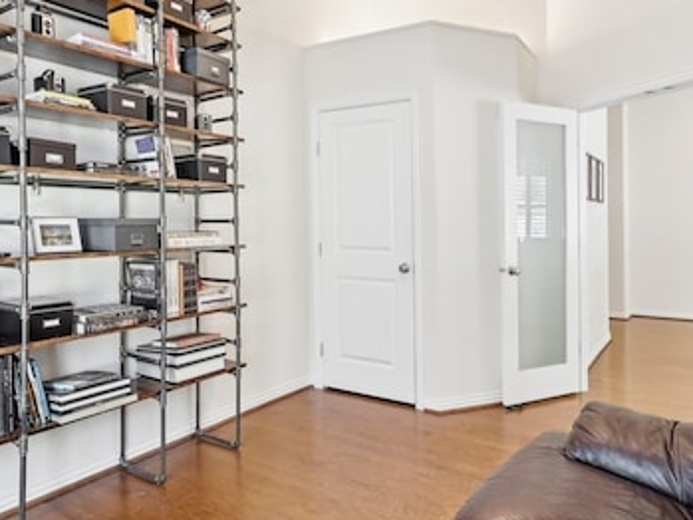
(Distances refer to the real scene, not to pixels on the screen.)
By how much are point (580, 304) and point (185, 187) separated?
2.91 metres

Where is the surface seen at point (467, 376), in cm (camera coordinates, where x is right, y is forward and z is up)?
(81, 398, -77)

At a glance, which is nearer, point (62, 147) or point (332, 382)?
point (62, 147)

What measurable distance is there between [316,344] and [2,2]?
2909 mm

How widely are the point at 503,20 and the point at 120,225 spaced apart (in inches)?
141

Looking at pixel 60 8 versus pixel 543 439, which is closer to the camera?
pixel 543 439

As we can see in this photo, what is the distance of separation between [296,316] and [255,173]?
1.10m

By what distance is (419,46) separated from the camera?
3.78 m

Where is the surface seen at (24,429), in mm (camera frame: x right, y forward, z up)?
(-1269, 2291, -662)

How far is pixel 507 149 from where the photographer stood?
3.88 m

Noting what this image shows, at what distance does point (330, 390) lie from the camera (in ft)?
14.2

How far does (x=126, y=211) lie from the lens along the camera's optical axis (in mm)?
2967

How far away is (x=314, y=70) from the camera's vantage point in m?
4.20

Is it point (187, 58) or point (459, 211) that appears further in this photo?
point (459, 211)

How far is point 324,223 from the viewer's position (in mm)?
4288

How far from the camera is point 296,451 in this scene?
3248 mm

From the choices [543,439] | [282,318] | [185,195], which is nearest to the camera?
[543,439]

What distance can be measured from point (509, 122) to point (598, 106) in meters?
0.78

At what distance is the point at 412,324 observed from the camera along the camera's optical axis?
13.0 ft

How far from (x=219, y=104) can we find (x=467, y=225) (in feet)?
6.01

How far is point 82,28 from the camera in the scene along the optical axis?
2.77 m

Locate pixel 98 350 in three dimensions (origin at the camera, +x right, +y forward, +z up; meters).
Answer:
(-1.26, 2.92, -0.45)

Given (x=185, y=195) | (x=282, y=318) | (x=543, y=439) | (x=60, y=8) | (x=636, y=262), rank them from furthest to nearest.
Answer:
(x=636, y=262) → (x=282, y=318) → (x=185, y=195) → (x=60, y=8) → (x=543, y=439)
